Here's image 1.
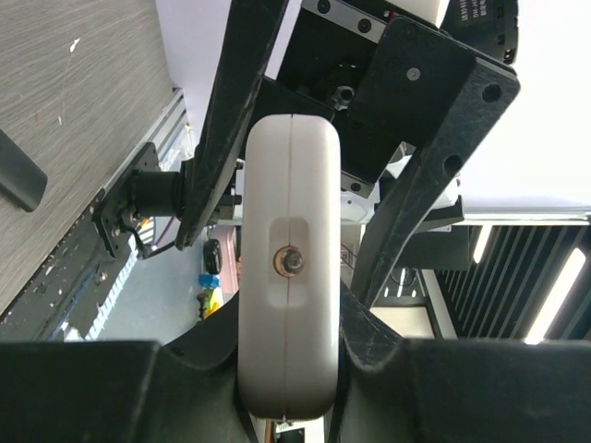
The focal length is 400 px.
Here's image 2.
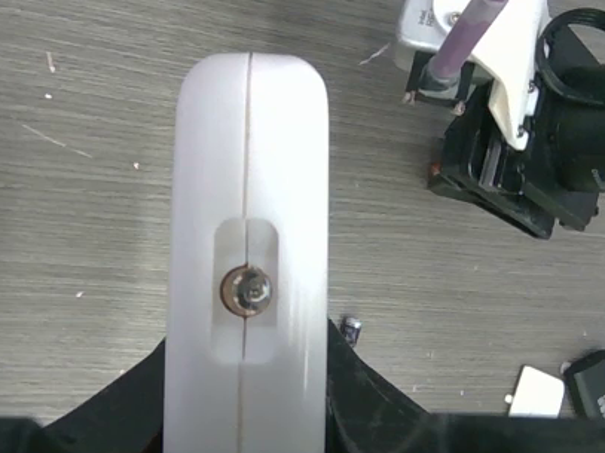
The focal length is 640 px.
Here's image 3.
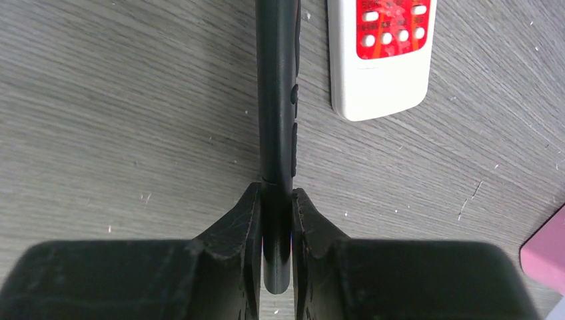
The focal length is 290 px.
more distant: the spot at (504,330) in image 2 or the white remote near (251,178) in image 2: The spot at (504,330) in image 2
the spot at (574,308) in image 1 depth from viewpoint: 257.3 cm
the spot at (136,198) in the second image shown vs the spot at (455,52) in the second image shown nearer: The spot at (455,52) in the second image shown
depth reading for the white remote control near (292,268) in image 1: 7.6 cm
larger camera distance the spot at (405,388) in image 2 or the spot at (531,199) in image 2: The spot at (405,388) in image 2
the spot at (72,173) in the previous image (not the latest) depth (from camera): 32.2 cm
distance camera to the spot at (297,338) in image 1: 7.4 cm
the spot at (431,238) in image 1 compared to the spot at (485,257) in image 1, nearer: The spot at (431,238) in image 1
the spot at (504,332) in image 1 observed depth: 330.8 cm
